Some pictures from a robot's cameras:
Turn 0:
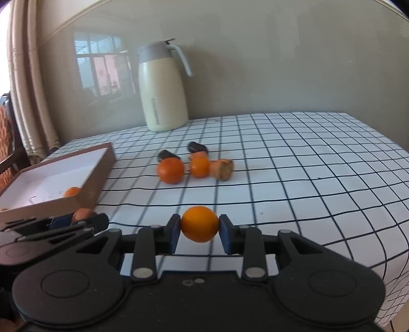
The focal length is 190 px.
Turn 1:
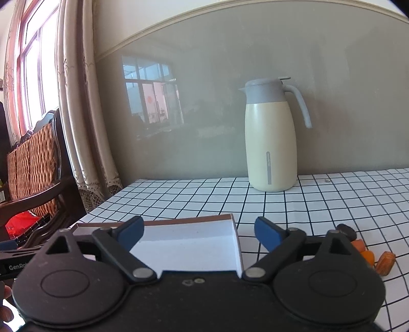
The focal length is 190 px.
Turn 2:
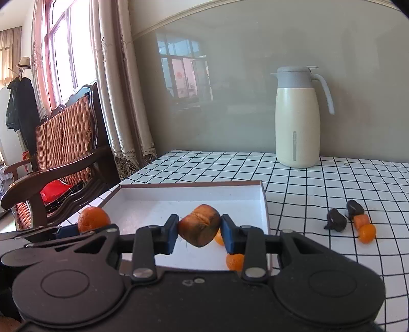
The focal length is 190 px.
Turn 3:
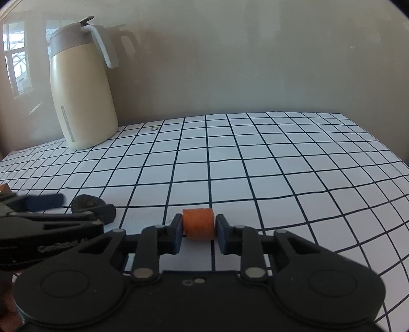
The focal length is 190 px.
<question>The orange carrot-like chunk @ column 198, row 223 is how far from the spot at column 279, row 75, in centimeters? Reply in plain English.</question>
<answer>Roughly 40.3cm.</answer>
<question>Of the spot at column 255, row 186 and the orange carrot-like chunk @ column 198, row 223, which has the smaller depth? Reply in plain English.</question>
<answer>The orange carrot-like chunk @ column 198, row 223.</answer>
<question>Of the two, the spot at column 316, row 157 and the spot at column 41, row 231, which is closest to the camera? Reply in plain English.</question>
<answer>That would be the spot at column 41, row 231.</answer>
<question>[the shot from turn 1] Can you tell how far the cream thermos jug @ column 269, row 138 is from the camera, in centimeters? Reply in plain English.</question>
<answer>Depth: 40.3cm.</answer>
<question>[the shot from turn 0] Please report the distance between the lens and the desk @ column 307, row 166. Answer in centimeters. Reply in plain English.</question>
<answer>Close to 28.0cm.</answer>
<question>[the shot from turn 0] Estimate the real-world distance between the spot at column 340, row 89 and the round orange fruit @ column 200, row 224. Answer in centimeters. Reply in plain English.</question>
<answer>Roughly 70.7cm in a straight line.</answer>
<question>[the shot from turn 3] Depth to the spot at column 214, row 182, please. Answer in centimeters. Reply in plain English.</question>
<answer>The spot at column 214, row 182 sits about 22.6cm away.</answer>
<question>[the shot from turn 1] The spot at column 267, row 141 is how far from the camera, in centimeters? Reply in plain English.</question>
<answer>Roughly 40.6cm.</answer>
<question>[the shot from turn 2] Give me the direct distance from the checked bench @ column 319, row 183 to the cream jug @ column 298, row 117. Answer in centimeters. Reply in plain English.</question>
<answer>It's about 17.0cm.</answer>
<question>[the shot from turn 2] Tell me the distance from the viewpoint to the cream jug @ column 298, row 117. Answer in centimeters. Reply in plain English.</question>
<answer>I'd say 41.7cm.</answer>
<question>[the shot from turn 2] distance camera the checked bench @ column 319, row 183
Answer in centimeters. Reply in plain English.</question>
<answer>The depth is 38.8cm.</answer>
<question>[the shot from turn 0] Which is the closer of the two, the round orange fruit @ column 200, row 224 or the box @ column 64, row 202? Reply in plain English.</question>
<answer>The round orange fruit sits closer.</answer>
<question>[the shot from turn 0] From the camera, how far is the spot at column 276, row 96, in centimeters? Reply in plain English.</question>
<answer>The depth is 56.0cm.</answer>
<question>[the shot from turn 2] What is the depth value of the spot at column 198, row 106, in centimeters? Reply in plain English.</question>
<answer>Roughly 67.0cm from the viewpoint.</answer>
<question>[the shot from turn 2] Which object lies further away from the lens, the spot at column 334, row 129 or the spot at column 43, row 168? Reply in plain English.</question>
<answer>I think the spot at column 43, row 168.</answer>
